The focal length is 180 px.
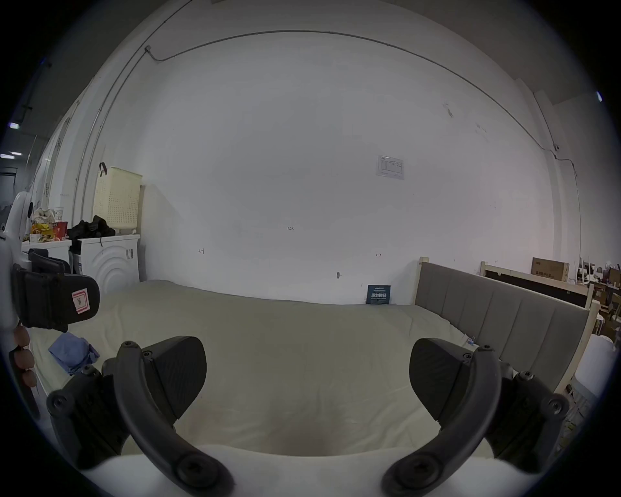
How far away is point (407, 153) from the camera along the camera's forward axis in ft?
3.780

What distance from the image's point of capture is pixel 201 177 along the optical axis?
1132mm

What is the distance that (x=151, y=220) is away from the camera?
1.141m

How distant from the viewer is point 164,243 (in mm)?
1157

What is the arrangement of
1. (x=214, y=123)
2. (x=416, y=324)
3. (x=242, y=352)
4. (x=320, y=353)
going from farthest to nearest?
(x=214, y=123) > (x=416, y=324) > (x=320, y=353) > (x=242, y=352)

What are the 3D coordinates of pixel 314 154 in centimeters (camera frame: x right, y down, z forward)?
(2.4, -64.2, 114.3)

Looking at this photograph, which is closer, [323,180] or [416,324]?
[416,324]

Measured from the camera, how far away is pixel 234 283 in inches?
46.82

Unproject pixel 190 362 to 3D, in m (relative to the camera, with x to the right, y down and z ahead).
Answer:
(-0.059, 0.056, 0.066)

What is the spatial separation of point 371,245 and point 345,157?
63.1cm

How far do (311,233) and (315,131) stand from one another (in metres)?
0.728

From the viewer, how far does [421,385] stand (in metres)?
0.063

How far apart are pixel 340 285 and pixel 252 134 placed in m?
1.235

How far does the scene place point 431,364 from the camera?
2.46 inches

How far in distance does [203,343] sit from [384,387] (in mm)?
630

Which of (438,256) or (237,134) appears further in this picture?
(438,256)

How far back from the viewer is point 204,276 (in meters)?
1.181

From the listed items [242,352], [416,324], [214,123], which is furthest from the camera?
[214,123]

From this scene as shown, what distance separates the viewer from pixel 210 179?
113.6 centimetres

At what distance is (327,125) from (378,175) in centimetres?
51.4

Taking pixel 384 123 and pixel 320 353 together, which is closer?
pixel 320 353

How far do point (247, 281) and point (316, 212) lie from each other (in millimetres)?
654

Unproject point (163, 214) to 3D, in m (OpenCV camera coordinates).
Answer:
(-1.167, -0.274, 1.141)
